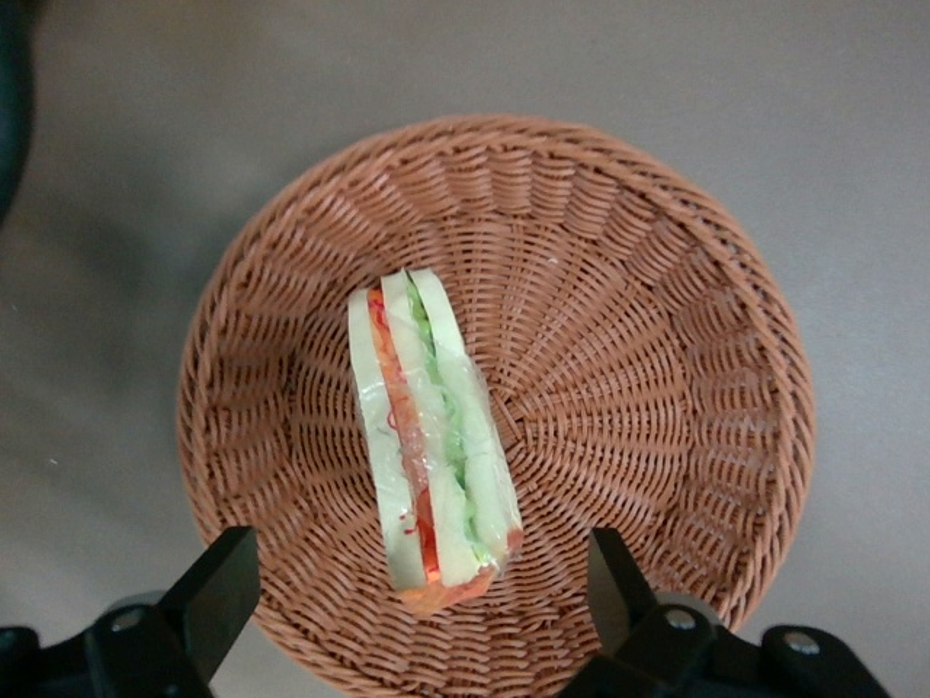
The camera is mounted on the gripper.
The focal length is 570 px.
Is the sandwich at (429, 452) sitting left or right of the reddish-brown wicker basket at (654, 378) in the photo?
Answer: left
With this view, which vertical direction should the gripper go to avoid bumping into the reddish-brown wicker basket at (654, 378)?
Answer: down
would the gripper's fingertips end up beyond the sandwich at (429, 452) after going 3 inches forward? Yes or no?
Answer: yes
